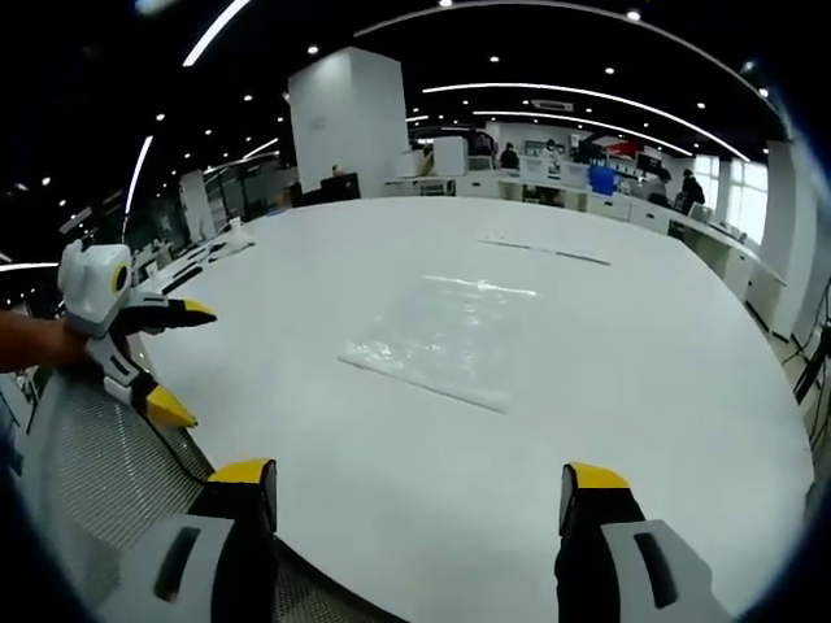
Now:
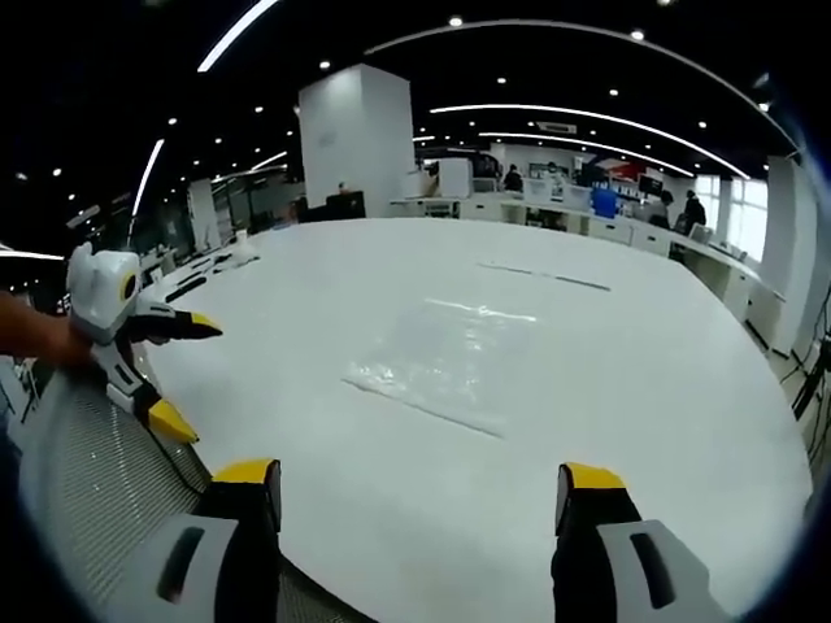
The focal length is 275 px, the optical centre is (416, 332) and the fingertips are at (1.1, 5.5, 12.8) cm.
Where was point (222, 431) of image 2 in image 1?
[220, 418]
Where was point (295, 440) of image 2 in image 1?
[292, 424]
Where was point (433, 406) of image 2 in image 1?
[432, 383]
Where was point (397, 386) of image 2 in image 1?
[395, 363]
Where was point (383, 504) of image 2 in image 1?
[383, 485]
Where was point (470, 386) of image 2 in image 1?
[470, 361]
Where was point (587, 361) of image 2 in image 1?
[588, 335]
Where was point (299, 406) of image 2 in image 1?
[296, 389]
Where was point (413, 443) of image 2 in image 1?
[413, 421]
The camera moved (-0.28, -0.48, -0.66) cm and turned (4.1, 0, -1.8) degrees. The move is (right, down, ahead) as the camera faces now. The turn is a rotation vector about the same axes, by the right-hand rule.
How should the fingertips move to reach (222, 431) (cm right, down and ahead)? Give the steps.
Same point in image 1: (220, 418)
Lens distortion: noticeable, but triangulation still works here
With the camera's turn undone = (220, 418) rotated by (-4.1, 0, 1.8) degrees = (212, 434)
Disparity in x = 212 - 222 = -10 px
Pixels from centre = 212 - 416 = -204 px
Depth = (focal length × move right - pixels from centre × move ahead) / disparity = (275 × (-0.28) - (-204) × (-0.66)) / (-10) = (-77 - 134.64) / (-10) = -211.64 / (-10) = 21.2 cm
Right of the camera ≈ -19.4 cm
Down from the camera ≈ 9.9 cm
Offset = (right, down, depth) - fingertips = (-19.4, 9.9, 21.2) - (1.1, 5.5, 12.8) = (-20.5, 4.4, 8.4) cm
Would the fingertips close on that exact spot? no
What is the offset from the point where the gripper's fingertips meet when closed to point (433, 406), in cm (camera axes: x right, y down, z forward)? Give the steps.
Same point in image 1: (432, 383)
Lens distortion: small
With the camera's turn undone = (432, 383) rotated by (-4.1, 0, 1.8) degrees = (430, 404)
Disparity in x = 430 - 433 = -3 px, too small to triangulate
Estimated depth ≈ 24.1 cm
Right of the camera ≈ 1.5 cm
Down from the camera ≈ 6.7 cm
Offset = (right, down, depth) - fingertips = (1.5, 6.7, 24.1) - (1.1, 5.5, 12.8) = (0.4, 1.2, 11.3) cm
Would the fingertips close on that exact spot? no
